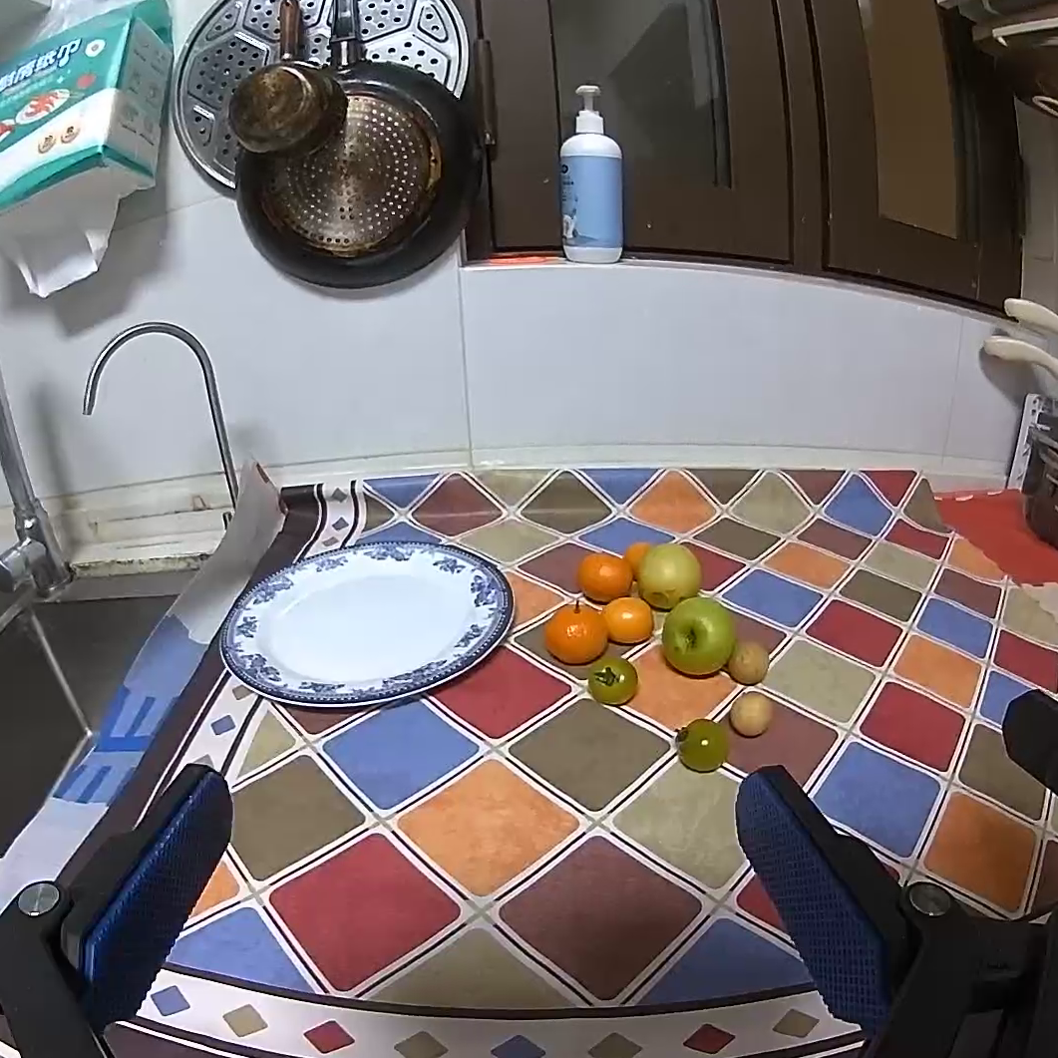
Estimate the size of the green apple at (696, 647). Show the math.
True span ≈ 5.1 cm
Opposite edges: (691, 677), (706, 598)
Span in pixels = √((706 - 691)² + (677 - 598)²) = 80 px
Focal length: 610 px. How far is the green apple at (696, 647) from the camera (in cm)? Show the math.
Distance from the camera = focal length × true span / span in pixels = 610 × 5.1 / 80 = 38.9 cm
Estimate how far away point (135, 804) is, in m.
0.308
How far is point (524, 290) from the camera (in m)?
0.528
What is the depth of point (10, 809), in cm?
31.8
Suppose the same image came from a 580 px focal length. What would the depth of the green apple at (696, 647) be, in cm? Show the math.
Distance from the camera = focal length × true span / span in pixels = 580 × 5.1 / 80 = 37.0 cm
